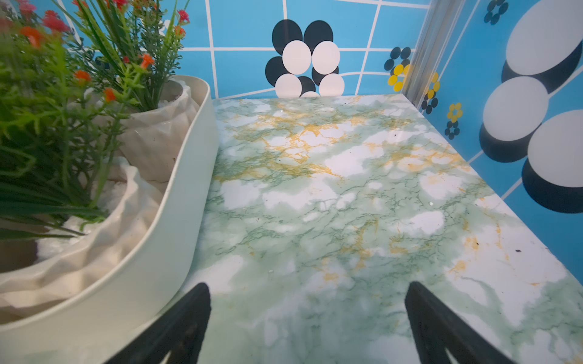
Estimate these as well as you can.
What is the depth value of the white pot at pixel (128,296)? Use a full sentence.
The white pot at pixel (128,296) is at a depth of 114mm.
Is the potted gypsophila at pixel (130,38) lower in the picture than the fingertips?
No.
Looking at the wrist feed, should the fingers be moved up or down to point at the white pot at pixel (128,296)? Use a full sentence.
From the wrist cam's viewpoint, getting the tool on the white pot at pixel (128,296) means going down.
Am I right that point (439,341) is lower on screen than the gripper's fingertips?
Yes.
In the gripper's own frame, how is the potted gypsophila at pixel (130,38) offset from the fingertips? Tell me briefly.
Move the gripper 153mm left, 110mm up and 145mm forward.
